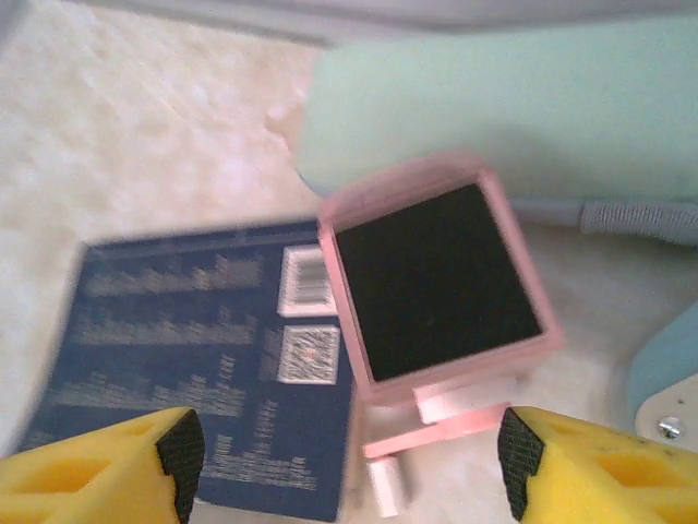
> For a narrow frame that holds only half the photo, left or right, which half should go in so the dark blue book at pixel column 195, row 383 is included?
Left.
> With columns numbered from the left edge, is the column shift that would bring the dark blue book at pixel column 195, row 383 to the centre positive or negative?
Positive.
